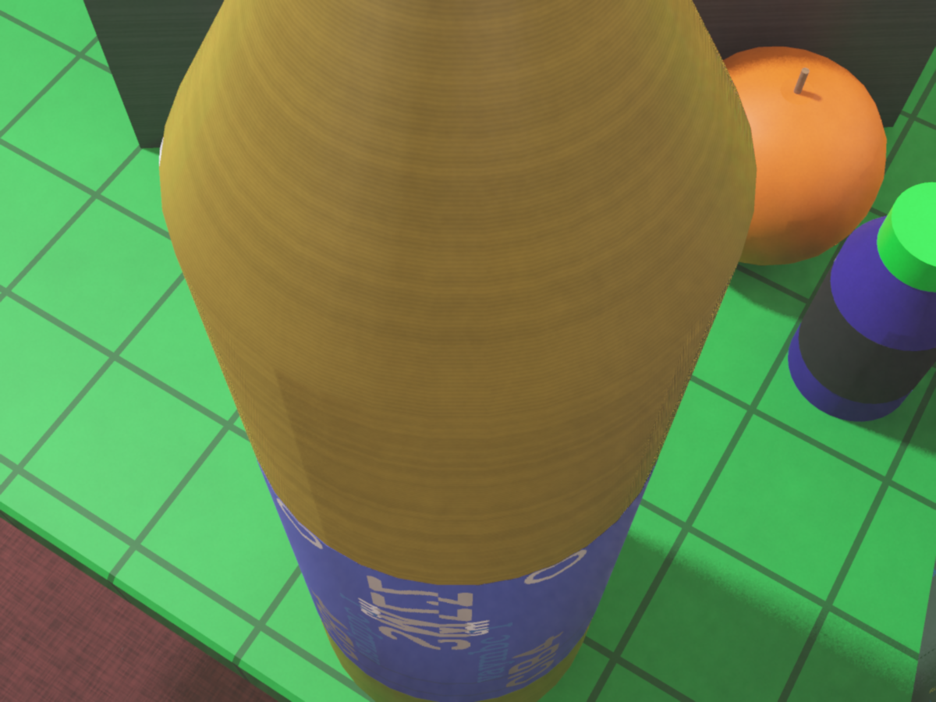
the surface at 139,114 camera range:
17 inches
distance from camera to the surface at 596,587:
11 inches
the surface at 627,157 depth:
5 inches
far object the surface at 210,246 vs the surface at 931,37:
the surface at 931,37
lens-to-surface at 142,92 distance:
17 inches
